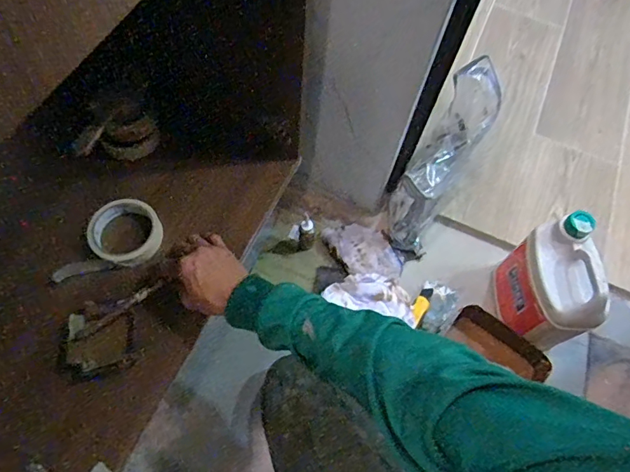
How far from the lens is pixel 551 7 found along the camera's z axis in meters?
1.336

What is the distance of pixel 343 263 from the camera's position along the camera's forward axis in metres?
0.912

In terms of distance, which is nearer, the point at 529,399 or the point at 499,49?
the point at 529,399

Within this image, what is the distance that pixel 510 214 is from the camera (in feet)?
3.293

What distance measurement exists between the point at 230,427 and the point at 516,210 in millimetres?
735

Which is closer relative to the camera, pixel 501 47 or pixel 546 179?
pixel 546 179

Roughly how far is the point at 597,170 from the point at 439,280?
473 millimetres

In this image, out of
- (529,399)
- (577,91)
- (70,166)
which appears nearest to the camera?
(529,399)

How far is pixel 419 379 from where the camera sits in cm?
38.7

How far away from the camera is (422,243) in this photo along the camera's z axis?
38.34 inches

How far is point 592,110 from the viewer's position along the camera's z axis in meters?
1.159

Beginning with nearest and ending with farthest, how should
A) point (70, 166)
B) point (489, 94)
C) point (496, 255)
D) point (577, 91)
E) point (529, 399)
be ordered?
point (529, 399), point (70, 166), point (489, 94), point (496, 255), point (577, 91)

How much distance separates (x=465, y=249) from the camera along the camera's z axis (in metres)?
0.973

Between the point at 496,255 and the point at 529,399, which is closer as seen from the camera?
the point at 529,399

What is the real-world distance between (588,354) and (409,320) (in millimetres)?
336

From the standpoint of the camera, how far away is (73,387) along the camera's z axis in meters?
0.553

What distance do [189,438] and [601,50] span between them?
4.813ft

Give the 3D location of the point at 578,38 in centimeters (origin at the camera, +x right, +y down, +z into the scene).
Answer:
(77.0, -57.7, 134.1)

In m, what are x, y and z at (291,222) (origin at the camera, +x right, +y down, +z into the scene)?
(-0.051, -0.028, 0.985)

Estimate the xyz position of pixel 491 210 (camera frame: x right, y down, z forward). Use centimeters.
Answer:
(38.5, -5.6, 100.4)

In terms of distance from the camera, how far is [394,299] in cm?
86.9

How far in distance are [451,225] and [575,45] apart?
0.774m

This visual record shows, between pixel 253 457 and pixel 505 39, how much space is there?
1.218 metres
